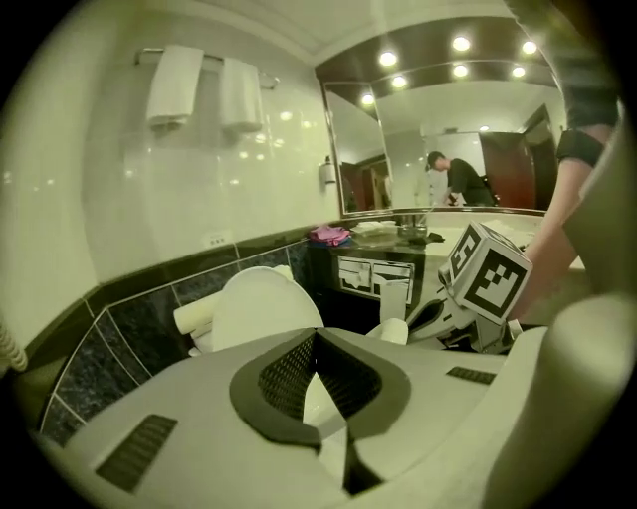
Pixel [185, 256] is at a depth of 37.6 cm.
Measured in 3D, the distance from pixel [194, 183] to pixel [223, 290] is 35.3 cm.
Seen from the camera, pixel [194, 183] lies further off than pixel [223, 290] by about 6.2 cm.
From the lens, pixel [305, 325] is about 46.4 cm away.
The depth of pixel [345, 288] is 68.1 cm.
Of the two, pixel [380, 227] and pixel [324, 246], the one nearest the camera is pixel [324, 246].
